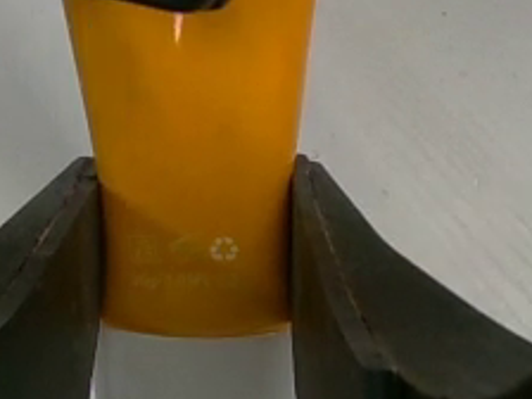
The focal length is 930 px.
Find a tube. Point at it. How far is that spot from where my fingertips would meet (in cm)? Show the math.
Where the fingertips would meet: at (200, 184), depth ≈ 14.9 cm
Tube: at (195, 96), depth ≈ 12.4 cm
Forward = object depth − fingertip depth = 12.4 − 14.9 = -2.5 cm
Right of the fingertips ≈ 0.0 cm
Down from the fingertips ≈ -1.4 cm
Distance = √(forward² + right² + down²) = √((-2.5)² + 0.0² + (-1.4)²) = 2.9 cm
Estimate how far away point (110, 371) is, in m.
0.144
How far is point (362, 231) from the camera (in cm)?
11.2
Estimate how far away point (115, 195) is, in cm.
13.1
